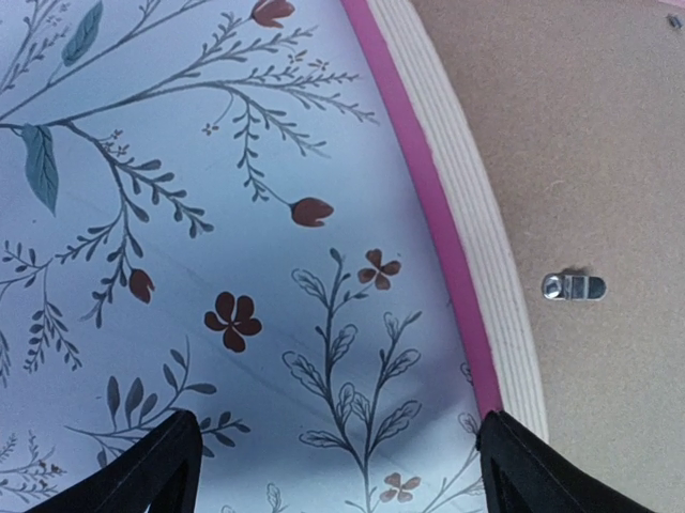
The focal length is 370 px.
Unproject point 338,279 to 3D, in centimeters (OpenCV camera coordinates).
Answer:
(0.0, 0.8, 10.6)

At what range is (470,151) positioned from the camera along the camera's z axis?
94mm

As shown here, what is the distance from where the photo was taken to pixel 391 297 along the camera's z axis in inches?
4.23

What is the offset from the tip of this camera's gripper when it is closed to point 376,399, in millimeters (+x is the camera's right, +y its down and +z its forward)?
(11, -6, 12)

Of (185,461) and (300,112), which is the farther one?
(300,112)

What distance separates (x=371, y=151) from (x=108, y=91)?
0.09 m

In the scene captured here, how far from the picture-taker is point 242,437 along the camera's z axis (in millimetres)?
101

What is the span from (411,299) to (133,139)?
102 mm

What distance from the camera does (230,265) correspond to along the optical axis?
0.339 ft

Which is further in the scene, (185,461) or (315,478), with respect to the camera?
(315,478)

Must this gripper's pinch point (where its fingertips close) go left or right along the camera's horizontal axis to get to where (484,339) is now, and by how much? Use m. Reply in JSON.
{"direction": "right", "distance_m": 0.040}

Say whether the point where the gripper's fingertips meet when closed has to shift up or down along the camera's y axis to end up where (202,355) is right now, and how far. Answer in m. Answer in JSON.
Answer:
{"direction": "up", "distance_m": 0.021}

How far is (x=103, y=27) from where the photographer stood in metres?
0.10

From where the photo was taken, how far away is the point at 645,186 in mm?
107

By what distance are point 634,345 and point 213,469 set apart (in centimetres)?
15.6

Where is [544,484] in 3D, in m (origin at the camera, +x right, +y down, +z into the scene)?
(0.043, 0.049, 0.058)

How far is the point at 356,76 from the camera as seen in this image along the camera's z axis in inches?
4.32

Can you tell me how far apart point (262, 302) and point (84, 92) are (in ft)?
0.33

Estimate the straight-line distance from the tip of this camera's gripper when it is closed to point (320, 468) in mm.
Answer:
21

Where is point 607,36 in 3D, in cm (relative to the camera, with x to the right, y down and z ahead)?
(11.7, -9.4, 11.0)

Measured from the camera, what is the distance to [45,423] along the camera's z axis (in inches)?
3.66

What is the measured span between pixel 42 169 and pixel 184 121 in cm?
5.8

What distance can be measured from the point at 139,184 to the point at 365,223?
0.235 feet

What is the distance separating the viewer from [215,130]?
0.342 feet
